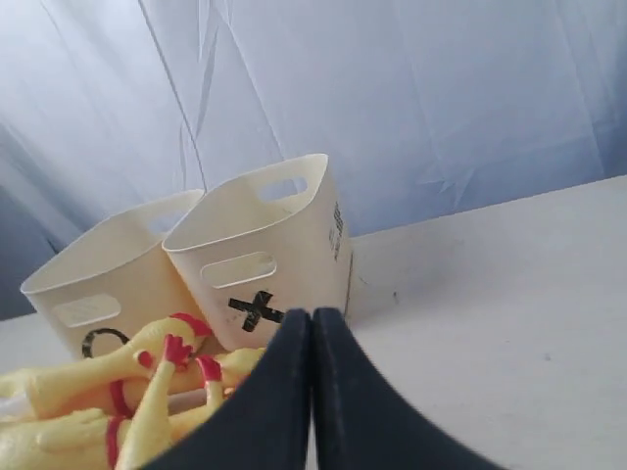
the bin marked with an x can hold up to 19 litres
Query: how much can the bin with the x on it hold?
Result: 19 litres
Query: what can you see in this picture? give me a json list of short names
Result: ["cream bin with a black x", "cream bin with a black circle", "yellow and red rubber chickens", "pale tabletop", "pale sheet backdrop", "dark gripper"]
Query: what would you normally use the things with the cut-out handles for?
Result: storing or carrying stuff
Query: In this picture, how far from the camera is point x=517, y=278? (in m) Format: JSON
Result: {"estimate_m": 0.496}
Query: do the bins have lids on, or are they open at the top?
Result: open at the top
